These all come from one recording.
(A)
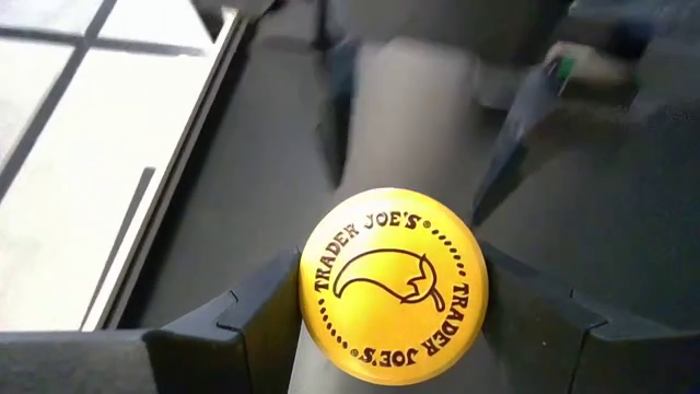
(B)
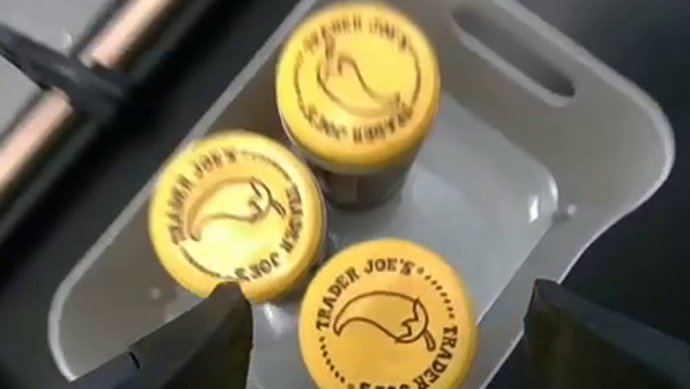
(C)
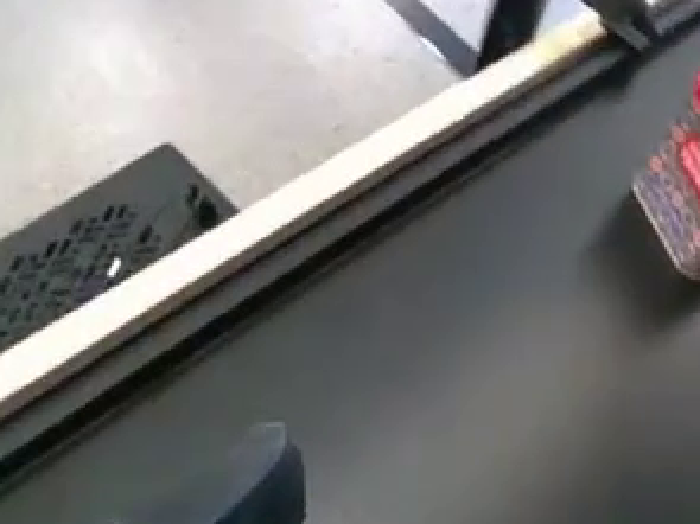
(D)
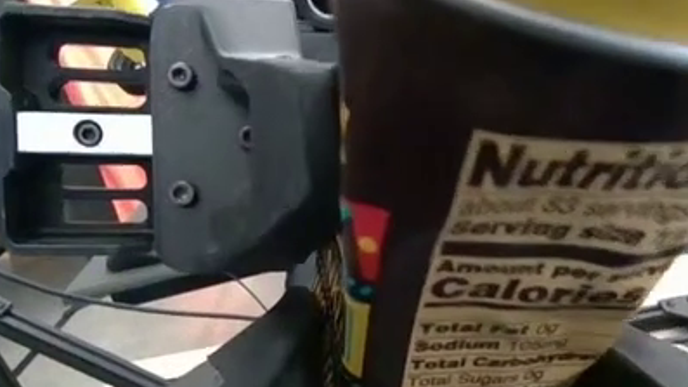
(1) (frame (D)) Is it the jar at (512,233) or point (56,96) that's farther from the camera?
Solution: Point (56,96).
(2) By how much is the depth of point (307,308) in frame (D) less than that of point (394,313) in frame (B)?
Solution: 4.4cm.
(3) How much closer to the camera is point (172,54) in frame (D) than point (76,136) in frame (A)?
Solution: 126.1cm.
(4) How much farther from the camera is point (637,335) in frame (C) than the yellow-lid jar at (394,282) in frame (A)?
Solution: 25.4cm.
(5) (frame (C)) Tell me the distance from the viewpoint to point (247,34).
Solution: Around 147.0cm.
